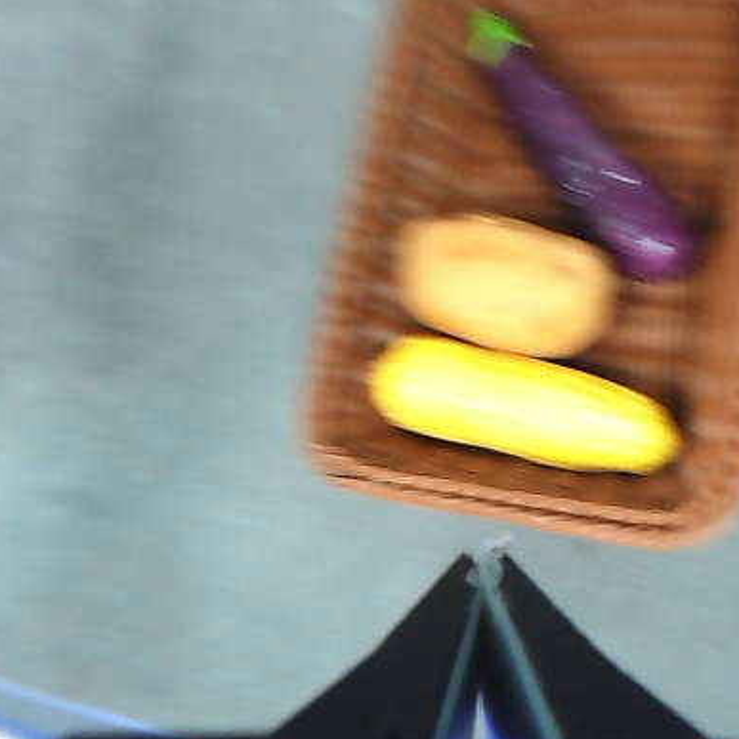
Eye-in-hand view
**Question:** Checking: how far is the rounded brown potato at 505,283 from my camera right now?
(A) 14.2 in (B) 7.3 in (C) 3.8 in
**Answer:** A

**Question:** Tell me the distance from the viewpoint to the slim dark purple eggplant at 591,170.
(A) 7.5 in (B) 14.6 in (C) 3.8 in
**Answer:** B

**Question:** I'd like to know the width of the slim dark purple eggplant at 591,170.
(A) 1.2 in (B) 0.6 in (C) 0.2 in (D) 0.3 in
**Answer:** A

